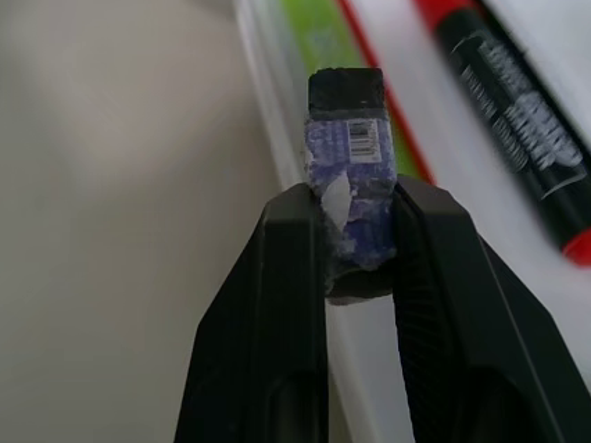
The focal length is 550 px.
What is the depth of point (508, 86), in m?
0.172
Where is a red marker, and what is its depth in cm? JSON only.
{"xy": [584, 221], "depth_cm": 14.8}
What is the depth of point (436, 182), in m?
0.174
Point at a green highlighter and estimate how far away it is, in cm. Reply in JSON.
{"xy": [317, 29], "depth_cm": 19.9}
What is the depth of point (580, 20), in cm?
18.9
